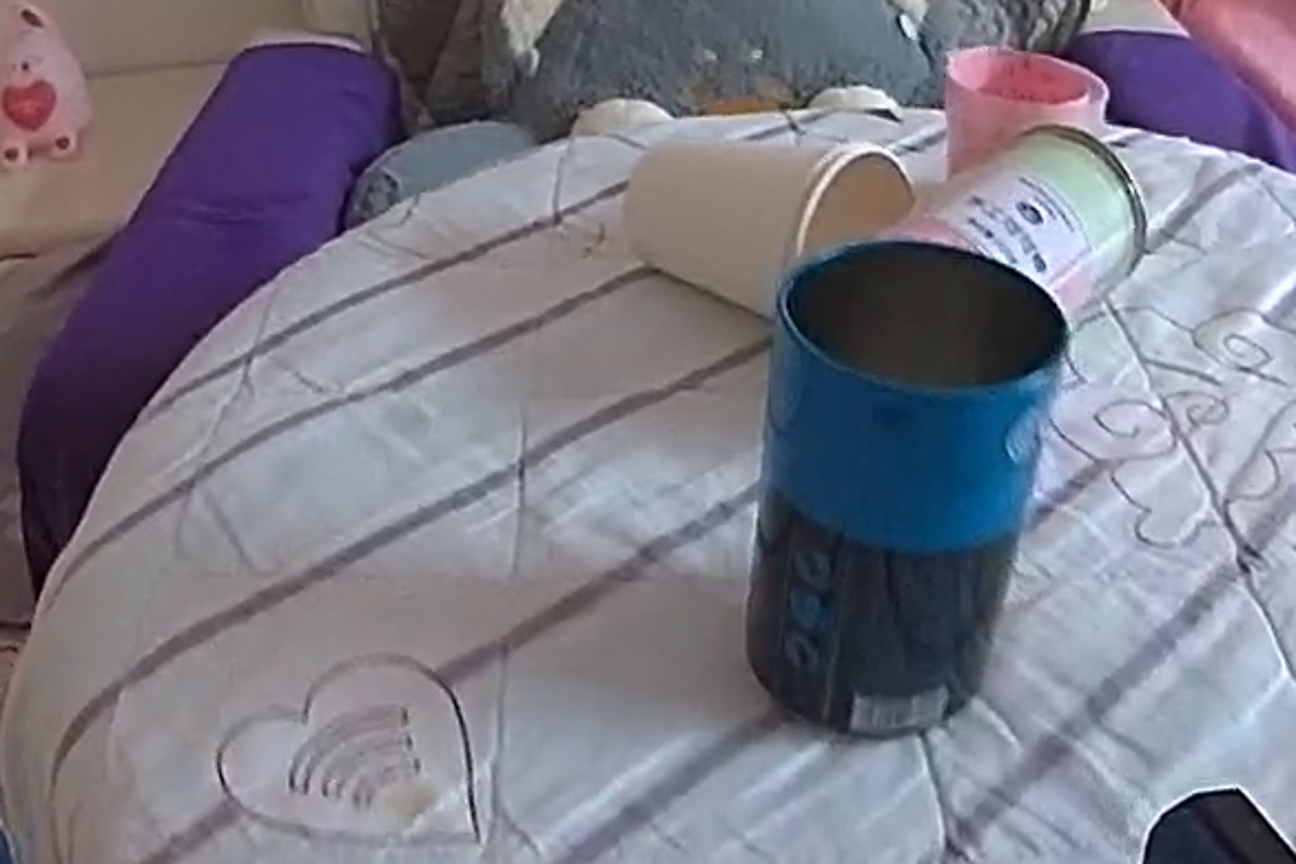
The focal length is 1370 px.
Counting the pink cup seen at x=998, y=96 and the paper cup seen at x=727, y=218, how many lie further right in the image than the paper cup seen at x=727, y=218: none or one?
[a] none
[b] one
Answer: [b]
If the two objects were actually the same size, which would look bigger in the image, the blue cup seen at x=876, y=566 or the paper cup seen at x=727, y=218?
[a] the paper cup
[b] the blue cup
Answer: [b]
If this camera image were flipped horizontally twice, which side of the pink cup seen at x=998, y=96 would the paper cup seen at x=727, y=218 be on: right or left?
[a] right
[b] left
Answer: [b]
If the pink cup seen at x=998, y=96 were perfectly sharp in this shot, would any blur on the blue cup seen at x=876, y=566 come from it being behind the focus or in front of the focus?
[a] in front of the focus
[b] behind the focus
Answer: [a]
